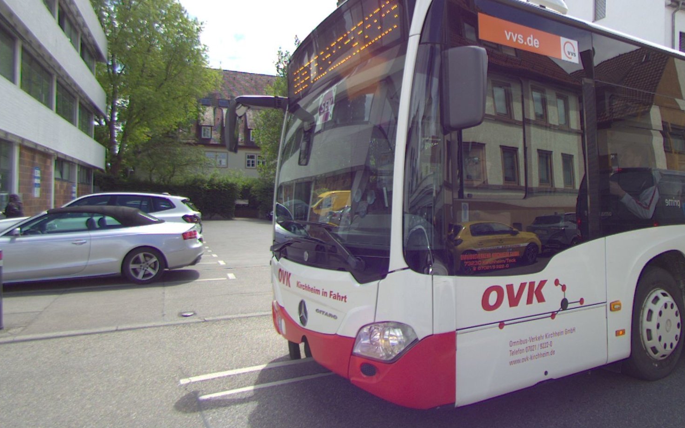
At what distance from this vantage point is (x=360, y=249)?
147 inches

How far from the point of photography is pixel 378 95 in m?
3.84

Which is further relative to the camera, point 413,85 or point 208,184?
point 208,184

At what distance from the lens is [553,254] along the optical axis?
10.1 ft

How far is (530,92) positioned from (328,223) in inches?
97.2

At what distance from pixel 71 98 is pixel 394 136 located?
2863 cm

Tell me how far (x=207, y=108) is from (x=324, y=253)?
60.5 metres

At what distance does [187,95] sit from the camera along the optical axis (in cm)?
4298

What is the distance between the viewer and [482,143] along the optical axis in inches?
112

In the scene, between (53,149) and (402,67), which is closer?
(402,67)

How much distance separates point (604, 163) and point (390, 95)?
179cm

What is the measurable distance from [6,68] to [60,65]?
4350 millimetres

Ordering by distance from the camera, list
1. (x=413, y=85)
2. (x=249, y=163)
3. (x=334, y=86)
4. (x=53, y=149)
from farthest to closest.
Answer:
(x=249, y=163)
(x=53, y=149)
(x=334, y=86)
(x=413, y=85)

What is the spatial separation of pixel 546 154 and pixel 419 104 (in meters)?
1.10

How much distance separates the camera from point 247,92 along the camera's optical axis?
64721 mm

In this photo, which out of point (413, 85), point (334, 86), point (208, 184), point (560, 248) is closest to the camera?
point (560, 248)

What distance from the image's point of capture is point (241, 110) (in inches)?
2480

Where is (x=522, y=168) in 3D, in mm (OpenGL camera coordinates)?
(1461, 356, -3579)

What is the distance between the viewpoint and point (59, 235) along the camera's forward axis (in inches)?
324

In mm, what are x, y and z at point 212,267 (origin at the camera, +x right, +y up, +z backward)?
(-2739, -1078, -10074)

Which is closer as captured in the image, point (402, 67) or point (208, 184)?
point (402, 67)

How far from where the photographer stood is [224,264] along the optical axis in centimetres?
1045

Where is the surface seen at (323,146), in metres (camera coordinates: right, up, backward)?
(-0.19, 0.69, -4.86)
